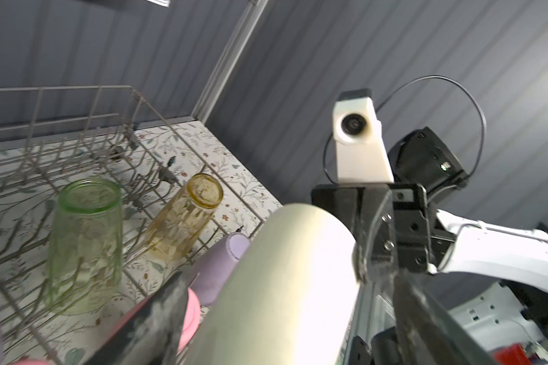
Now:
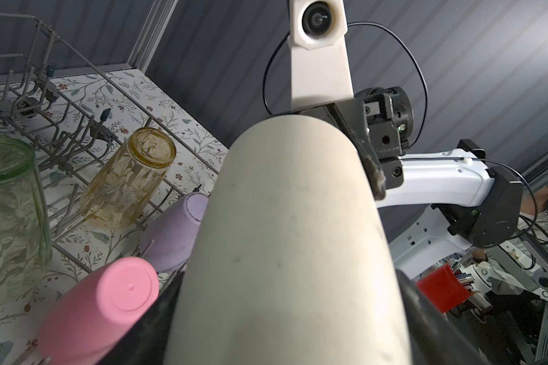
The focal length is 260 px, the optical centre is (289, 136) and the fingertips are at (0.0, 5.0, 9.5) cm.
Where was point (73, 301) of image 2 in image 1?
[133, 318]
